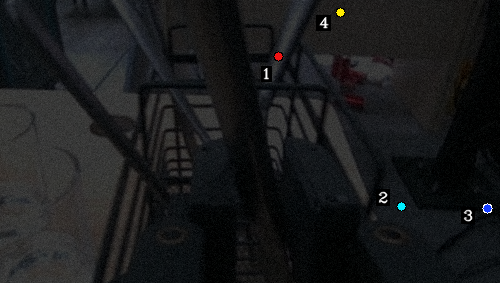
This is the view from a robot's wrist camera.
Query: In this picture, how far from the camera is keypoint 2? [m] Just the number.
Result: 1.4
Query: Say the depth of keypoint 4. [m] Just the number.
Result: 1.6
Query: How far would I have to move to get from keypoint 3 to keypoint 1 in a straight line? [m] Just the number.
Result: 1.4
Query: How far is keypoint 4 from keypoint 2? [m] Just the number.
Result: 0.8
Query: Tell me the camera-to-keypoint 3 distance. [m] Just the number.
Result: 1.4
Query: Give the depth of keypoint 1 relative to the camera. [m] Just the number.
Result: 0.2
